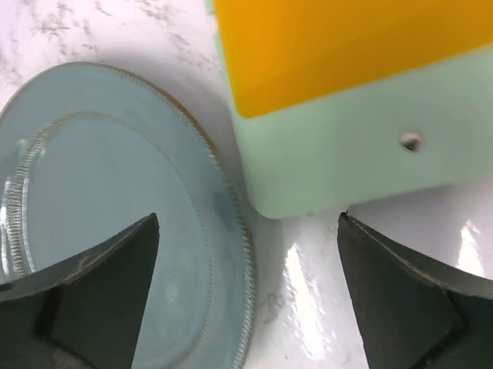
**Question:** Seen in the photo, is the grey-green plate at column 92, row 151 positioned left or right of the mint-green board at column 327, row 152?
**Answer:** left

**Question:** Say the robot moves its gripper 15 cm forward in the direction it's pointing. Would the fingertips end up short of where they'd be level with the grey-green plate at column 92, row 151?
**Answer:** no

